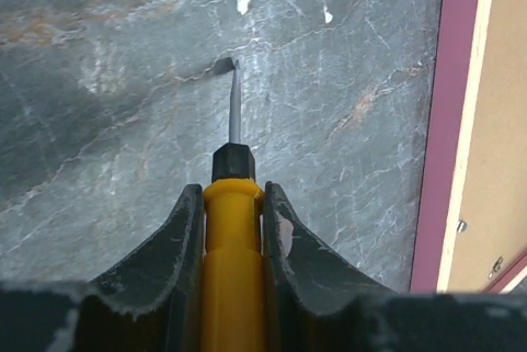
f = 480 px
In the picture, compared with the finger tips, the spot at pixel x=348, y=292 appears lower.
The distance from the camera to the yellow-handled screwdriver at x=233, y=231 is 11.6 centimeters.
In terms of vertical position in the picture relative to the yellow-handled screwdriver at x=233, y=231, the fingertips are further up.
